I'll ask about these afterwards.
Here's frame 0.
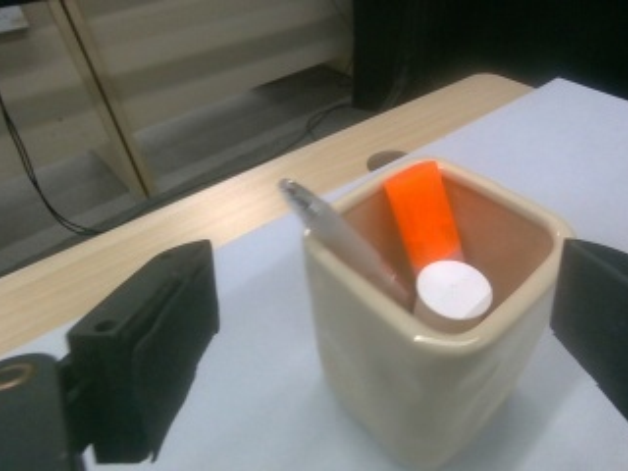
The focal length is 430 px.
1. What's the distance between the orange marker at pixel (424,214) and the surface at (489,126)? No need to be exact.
28 cm
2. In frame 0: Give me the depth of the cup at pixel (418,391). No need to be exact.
14 cm
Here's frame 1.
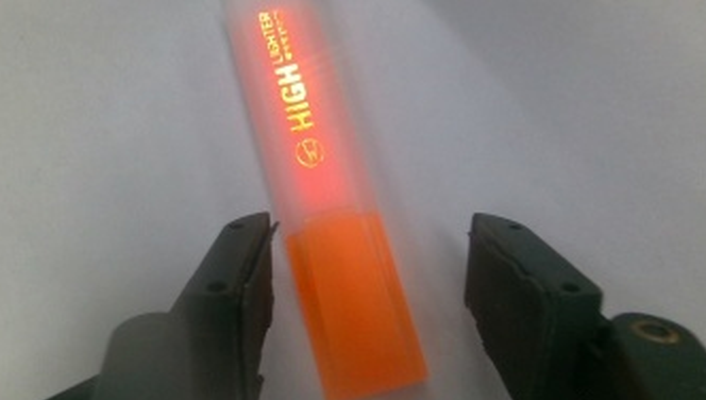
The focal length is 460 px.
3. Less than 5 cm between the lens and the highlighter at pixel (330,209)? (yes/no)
No
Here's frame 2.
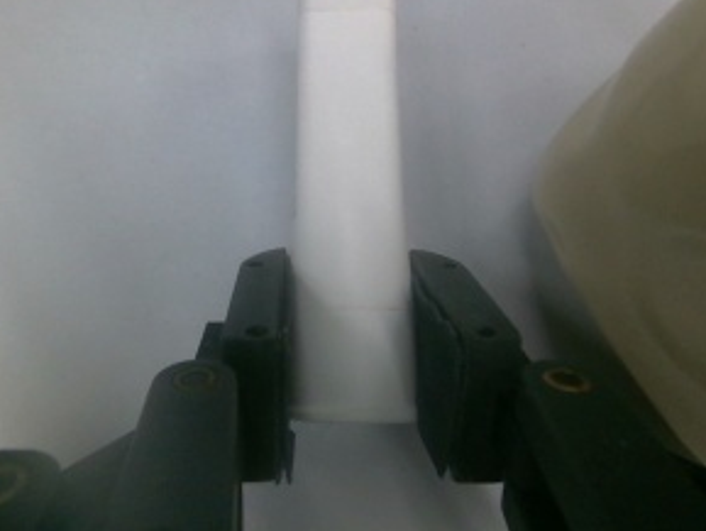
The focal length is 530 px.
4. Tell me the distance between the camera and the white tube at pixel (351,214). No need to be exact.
8 cm
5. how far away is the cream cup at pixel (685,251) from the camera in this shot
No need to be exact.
8 cm
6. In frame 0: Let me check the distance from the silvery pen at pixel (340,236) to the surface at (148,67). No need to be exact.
133 cm
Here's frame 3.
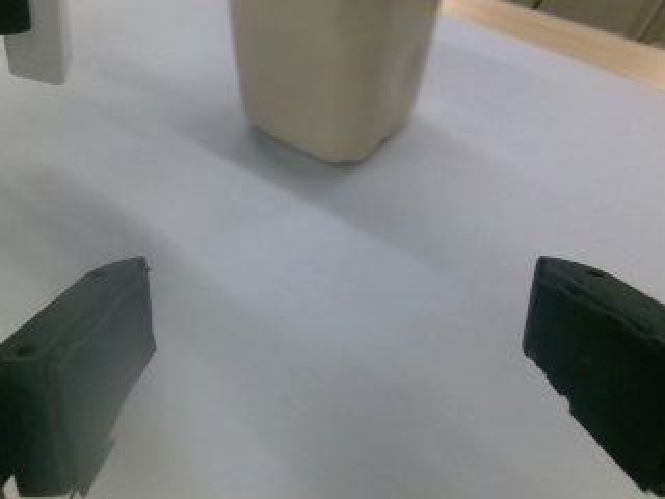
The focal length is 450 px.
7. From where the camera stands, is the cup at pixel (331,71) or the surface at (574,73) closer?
The cup at pixel (331,71)
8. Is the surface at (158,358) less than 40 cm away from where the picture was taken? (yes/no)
Yes
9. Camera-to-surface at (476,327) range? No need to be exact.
19 cm
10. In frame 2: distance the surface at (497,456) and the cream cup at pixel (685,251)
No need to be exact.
4 cm
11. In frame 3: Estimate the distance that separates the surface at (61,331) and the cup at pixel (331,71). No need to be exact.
16 cm
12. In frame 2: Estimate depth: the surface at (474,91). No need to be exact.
13 cm
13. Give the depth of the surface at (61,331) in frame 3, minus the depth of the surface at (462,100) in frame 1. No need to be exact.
-7 cm
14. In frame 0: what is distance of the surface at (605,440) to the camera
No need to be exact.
19 cm
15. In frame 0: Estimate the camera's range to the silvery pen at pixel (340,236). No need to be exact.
15 cm
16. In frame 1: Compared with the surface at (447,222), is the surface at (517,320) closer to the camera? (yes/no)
Yes
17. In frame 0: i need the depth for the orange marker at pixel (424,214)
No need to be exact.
18 cm
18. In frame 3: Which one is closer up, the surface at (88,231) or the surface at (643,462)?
The surface at (643,462)
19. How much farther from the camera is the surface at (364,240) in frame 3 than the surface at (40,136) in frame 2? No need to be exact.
9 cm
